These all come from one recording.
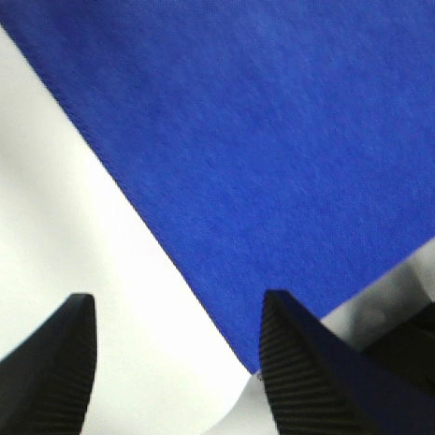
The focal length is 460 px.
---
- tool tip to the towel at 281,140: 6.4 in
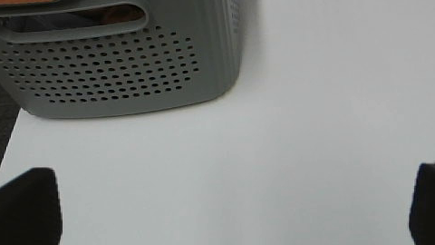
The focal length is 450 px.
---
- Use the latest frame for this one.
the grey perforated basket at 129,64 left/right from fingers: 3.5 in to the left
